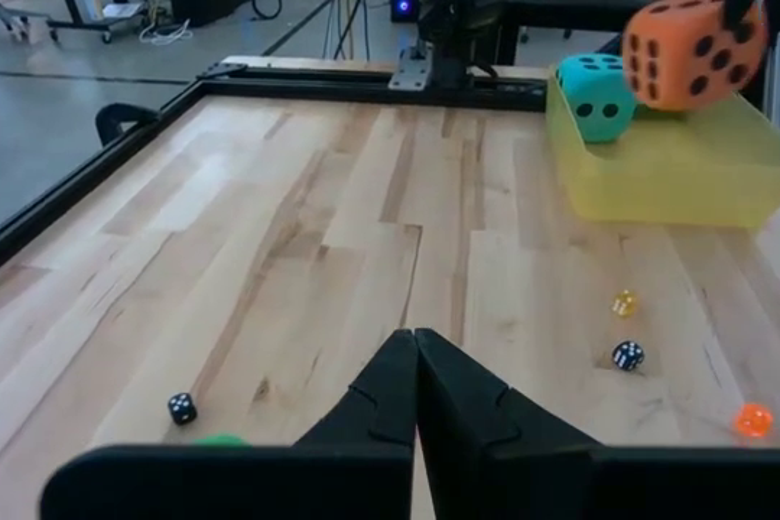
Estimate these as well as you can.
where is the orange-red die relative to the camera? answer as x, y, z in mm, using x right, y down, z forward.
[268, -176, 384]
